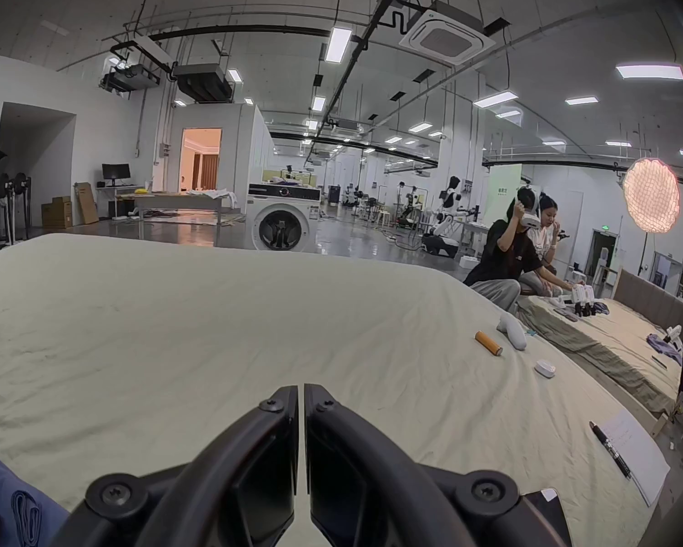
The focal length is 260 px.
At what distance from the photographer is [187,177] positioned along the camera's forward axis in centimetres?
597.7

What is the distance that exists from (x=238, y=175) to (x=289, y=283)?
21.211 feet

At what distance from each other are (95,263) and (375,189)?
25.737ft

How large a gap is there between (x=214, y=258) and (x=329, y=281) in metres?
0.387

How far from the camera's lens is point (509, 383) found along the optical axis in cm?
37.8

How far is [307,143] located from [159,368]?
8.201m

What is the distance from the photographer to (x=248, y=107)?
554.8cm

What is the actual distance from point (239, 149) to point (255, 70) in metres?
3.751

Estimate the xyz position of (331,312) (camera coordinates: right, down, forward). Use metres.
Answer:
(-0.021, 0.083, 0.538)

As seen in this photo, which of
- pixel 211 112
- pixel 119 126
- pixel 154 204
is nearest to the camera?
pixel 154 204

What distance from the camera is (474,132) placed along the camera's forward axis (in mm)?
5983

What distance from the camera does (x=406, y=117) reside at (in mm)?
7526

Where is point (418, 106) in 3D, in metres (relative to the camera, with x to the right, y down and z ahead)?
(2.705, -5.476, 7.268)

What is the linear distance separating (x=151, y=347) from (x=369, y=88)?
9.776 metres

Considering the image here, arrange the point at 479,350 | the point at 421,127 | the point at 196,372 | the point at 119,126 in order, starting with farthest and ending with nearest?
the point at 421,127 → the point at 119,126 → the point at 479,350 → the point at 196,372

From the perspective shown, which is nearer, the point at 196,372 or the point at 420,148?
the point at 196,372

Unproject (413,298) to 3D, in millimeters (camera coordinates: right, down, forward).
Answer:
(199, 69, 699)

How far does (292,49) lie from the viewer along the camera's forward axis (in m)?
5.516

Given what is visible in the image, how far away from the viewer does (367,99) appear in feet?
25.350

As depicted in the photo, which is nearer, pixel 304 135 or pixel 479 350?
pixel 479 350

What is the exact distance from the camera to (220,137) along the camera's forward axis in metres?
5.611

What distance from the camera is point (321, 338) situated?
0.438 meters

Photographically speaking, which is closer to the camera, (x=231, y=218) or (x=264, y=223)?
(x=264, y=223)
